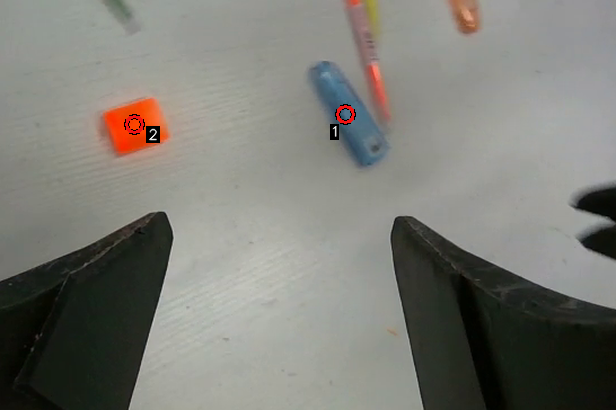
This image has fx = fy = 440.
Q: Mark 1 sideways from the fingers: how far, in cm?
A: Right by 4.2 centimetres.
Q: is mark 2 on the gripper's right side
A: No.
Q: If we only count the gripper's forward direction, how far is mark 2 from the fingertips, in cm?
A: 10.7 centimetres.
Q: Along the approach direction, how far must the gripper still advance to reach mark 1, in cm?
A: 16.1 centimetres.
